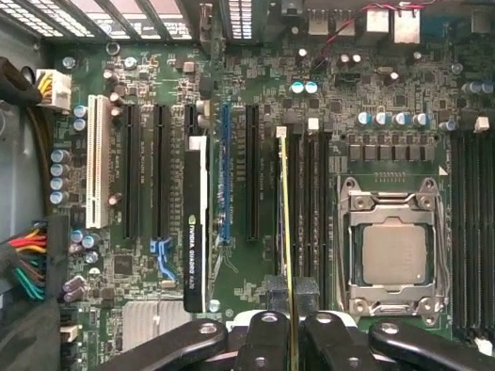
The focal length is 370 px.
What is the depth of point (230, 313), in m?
0.25
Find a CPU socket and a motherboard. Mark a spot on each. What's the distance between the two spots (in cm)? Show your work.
CPU socket: at (395, 269), depth ≈ 25.1 cm
Motherboard: at (171, 183), depth ≈ 25.3 cm
Difference across the image ≈ 16.3 cm
Depth difference = 25.3 − 25.1 = 0.2 cm
Total distance = √(difference across the image² + depth difference²) = √(16.3² + 0.2²) = 16.3 cm
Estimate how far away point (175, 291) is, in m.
0.25
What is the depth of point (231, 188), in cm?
25.6
